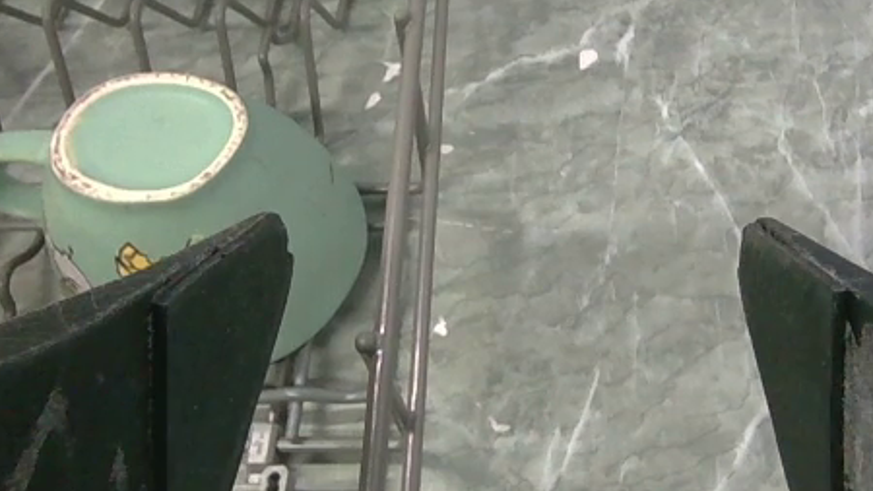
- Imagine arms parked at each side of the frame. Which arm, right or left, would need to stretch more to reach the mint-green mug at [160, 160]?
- right
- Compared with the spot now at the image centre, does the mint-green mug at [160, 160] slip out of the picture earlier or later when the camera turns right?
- earlier
